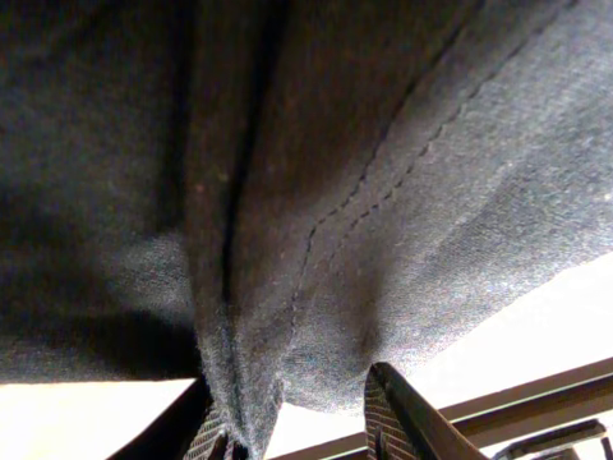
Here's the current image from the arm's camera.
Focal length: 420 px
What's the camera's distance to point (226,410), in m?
The distance between the lens and point (226,410) is 0.084 m.
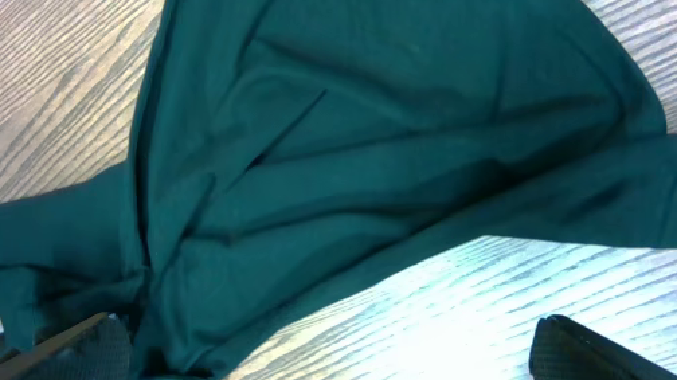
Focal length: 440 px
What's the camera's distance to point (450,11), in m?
The distance between the lens and point (450,11) is 0.274 m.
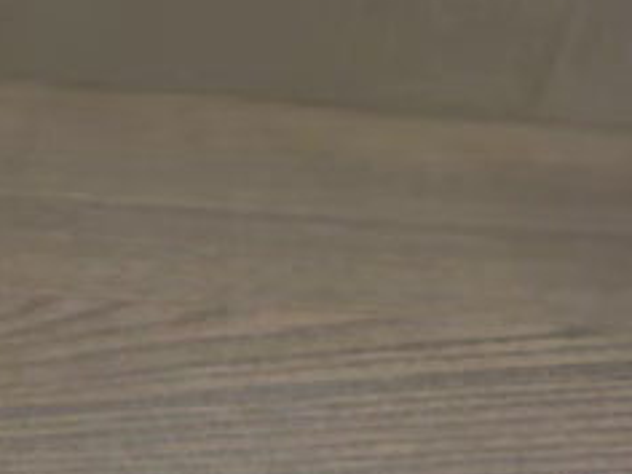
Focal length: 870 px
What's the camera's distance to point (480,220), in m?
The distance between the lens and point (480,220) is 0.541 m.
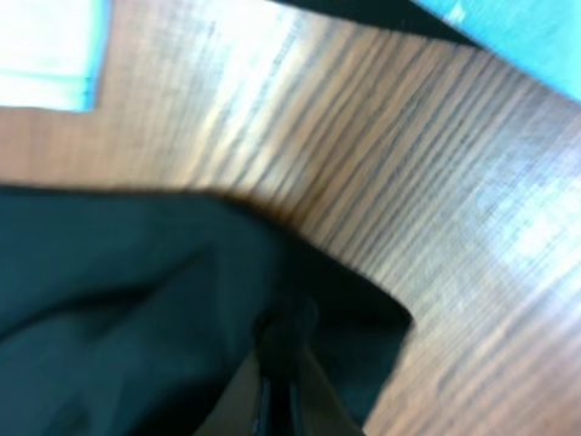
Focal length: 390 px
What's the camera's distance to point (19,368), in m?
The distance between the lens and point (19,368) is 0.237 m.
